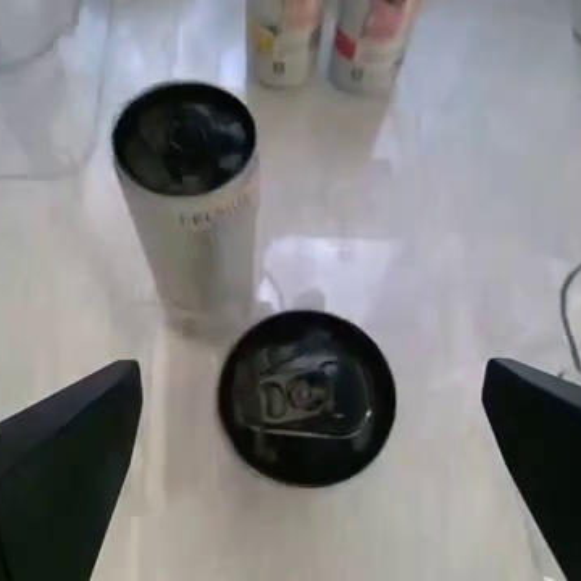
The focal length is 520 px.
(1) how far forward must the claw go to be level with the white can at (276, 37)
Solution: 0.309 meters
(2) How much do the fingers need to go left or right to get in line with the white can at (276, 37)?
Solution: left 0.006 meters
